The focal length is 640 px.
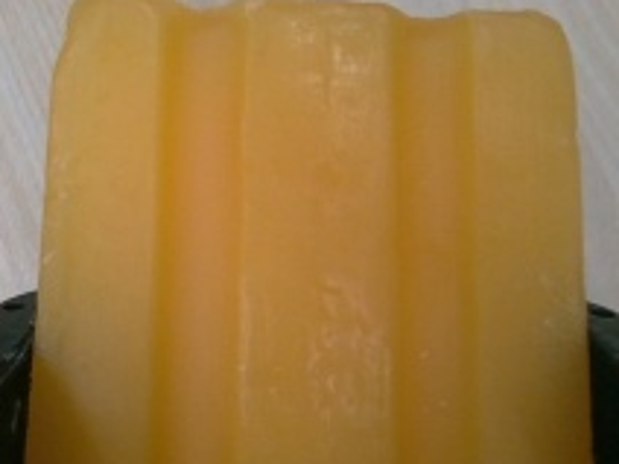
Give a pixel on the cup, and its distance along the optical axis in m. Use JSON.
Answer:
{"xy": [316, 322], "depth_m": 0.076}

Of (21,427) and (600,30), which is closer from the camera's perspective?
(21,427)

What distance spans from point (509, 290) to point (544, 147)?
20mm

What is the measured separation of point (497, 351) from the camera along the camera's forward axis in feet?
0.26

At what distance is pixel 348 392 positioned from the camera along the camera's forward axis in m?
0.07

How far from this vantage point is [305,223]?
0.256 feet

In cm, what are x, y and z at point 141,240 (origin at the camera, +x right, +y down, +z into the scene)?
(-2.1, 0.1, 7.6)

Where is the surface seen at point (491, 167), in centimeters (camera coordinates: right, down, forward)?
(2.2, -0.8, 8.4)

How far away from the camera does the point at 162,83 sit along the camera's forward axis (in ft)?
0.26

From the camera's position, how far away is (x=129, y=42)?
81 mm

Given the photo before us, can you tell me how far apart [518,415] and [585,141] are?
112 mm

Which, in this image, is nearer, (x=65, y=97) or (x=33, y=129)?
(x=65, y=97)

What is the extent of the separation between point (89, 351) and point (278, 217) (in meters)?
0.03

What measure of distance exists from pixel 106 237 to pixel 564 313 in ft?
0.19

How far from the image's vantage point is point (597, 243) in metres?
0.16

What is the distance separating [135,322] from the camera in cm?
7.4

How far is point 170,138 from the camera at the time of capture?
80 mm

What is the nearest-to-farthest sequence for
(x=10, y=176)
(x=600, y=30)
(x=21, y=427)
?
1. (x=21, y=427)
2. (x=10, y=176)
3. (x=600, y=30)
